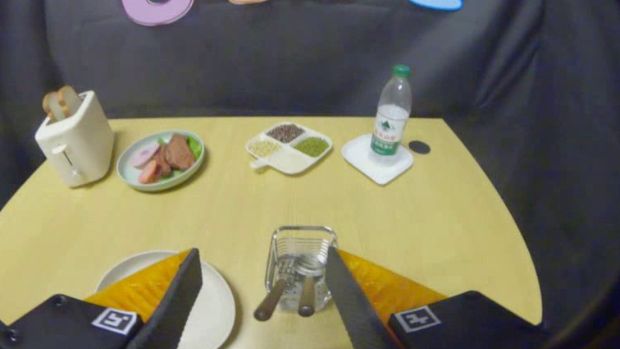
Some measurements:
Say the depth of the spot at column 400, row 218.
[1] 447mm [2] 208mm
[1]
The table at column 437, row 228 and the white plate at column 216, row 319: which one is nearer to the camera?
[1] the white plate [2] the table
[1]
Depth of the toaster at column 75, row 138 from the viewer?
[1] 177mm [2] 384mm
[2]
